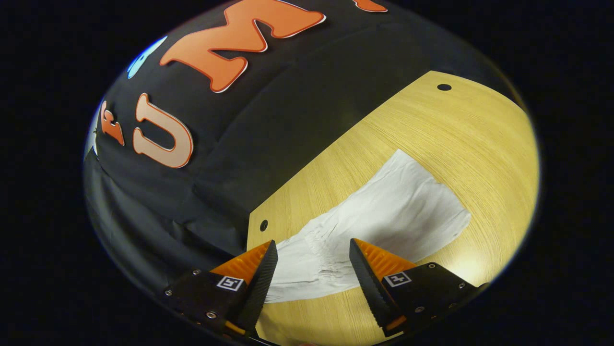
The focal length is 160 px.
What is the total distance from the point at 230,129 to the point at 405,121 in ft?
1.651

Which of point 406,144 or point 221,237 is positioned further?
point 221,237

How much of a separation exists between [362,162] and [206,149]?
47.9 cm

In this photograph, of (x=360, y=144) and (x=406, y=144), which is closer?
(x=406, y=144)

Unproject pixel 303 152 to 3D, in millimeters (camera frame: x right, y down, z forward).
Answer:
(-16, -94, 523)

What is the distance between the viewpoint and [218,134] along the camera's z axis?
14.97 inches

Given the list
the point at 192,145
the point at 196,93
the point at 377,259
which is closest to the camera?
the point at 377,259

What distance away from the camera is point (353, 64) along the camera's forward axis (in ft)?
0.965

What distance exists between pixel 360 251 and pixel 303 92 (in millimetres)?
403

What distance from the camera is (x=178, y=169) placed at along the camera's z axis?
425mm

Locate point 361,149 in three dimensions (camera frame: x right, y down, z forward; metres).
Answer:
(0.159, -0.091, 0.428)

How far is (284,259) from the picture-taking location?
0.400 m

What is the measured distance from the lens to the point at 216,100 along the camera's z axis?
301mm

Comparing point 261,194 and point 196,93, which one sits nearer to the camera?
point 196,93

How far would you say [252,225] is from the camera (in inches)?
27.24

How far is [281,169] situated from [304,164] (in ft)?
0.296

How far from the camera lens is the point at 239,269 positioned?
0.271 ft

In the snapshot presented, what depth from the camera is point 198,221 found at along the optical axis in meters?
0.649

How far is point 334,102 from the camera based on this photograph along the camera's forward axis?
38.7cm

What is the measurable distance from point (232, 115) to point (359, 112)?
0.376m

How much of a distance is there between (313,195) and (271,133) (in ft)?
0.830

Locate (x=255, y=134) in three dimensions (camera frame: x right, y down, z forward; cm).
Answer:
(-15.3, -14.0, 41.8)

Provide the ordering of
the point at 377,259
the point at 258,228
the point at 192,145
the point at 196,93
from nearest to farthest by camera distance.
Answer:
the point at 377,259, the point at 196,93, the point at 192,145, the point at 258,228
